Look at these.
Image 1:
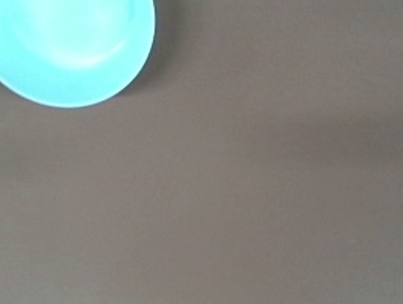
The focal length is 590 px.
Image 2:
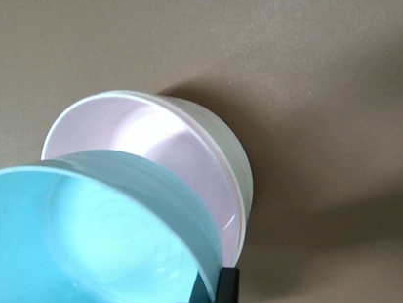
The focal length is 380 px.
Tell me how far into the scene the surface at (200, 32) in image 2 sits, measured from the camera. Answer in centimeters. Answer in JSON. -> {"estimate_cm": 21.0}
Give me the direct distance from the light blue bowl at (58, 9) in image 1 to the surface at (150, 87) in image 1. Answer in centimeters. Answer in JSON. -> {"estimate_cm": 8.4}
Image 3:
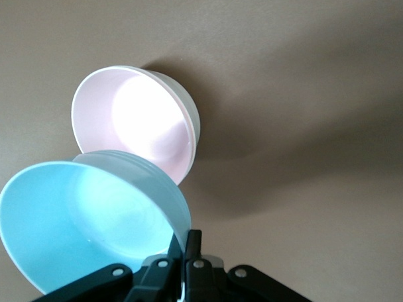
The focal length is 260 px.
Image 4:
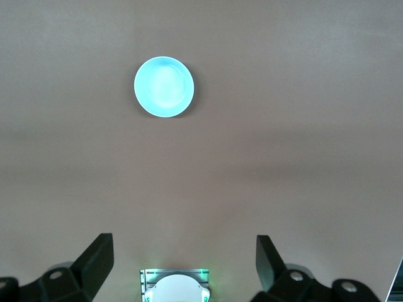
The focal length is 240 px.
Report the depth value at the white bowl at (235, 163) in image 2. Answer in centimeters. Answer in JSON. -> {"estimate_cm": 19.3}
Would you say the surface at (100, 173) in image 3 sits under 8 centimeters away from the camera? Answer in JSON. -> {"estimate": false}
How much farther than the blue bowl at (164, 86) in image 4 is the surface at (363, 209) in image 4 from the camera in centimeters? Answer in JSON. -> {"estimate_cm": 12.2}
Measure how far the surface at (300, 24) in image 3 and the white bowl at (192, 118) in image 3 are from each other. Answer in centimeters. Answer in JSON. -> {"estimate_cm": 11.0}
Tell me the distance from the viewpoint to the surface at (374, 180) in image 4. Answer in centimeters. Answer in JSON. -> {"estimate_cm": 62.7}
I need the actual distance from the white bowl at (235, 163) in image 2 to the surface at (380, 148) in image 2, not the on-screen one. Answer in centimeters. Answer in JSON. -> {"estimate_cm": 7.4}
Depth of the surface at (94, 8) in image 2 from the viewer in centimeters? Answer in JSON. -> {"estimate_cm": 23.7}
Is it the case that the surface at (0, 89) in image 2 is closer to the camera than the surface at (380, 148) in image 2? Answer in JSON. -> {"estimate": false}
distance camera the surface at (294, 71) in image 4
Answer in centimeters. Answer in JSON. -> {"estimate_cm": 53.2}
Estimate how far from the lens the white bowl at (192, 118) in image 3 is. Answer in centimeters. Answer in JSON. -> {"estimate_cm": 21.7}
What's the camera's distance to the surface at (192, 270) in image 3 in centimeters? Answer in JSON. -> {"estimate_cm": 11.3}
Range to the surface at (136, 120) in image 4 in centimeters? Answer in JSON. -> {"estimate_cm": 55.1}
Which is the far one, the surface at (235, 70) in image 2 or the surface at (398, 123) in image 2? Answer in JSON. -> {"estimate": "surface at (235, 70) in image 2"}
